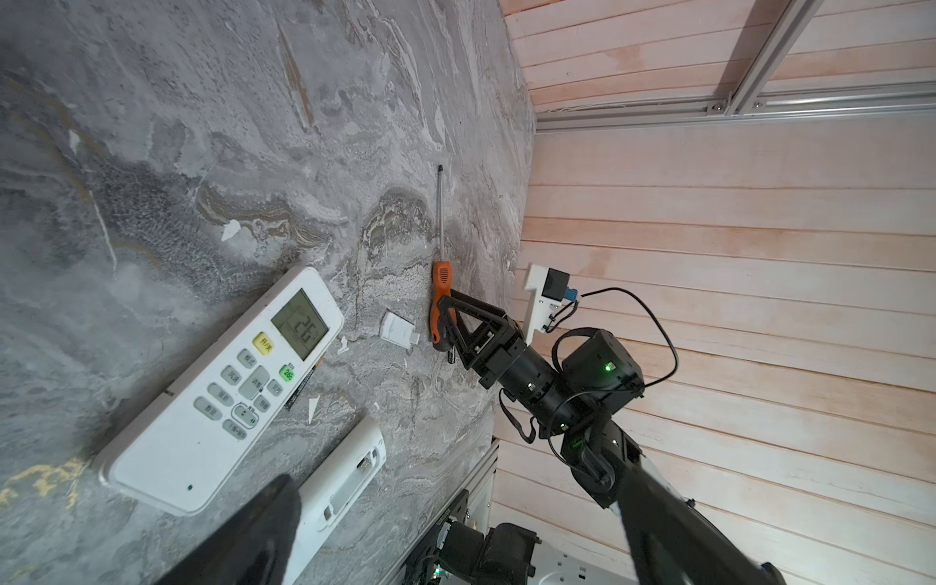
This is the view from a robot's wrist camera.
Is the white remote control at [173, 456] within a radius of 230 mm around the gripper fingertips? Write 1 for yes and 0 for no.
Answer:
1
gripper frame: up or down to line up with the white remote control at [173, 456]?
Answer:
down
